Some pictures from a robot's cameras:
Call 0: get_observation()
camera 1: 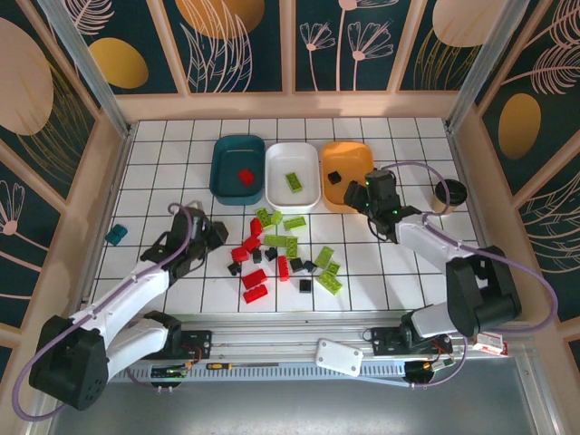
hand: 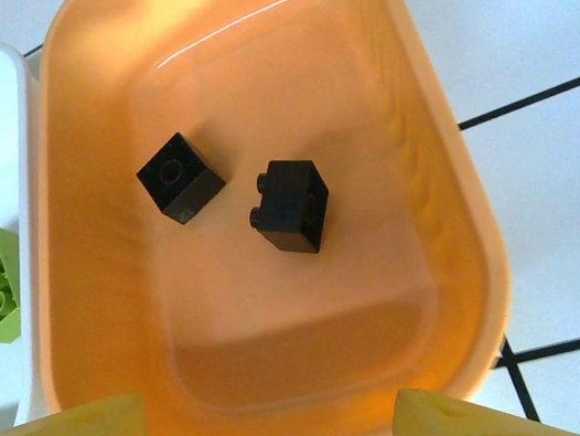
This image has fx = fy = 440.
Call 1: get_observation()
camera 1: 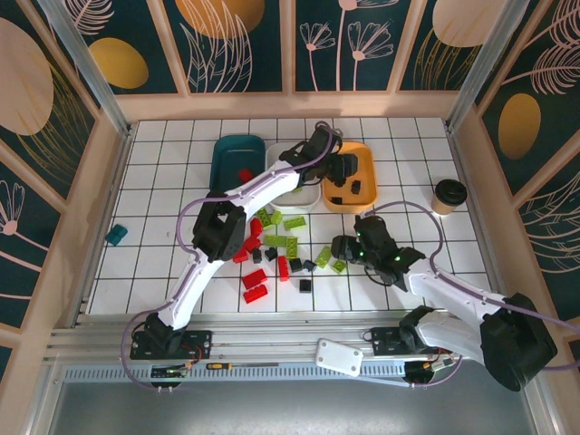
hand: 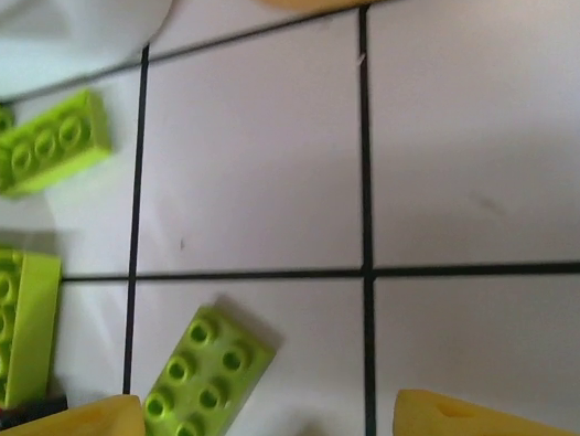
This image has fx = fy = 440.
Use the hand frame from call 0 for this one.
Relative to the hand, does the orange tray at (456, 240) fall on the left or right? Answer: Right.
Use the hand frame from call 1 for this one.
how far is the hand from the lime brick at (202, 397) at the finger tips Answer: ~0.065 m.
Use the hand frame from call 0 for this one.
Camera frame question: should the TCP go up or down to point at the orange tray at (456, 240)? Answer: Up.
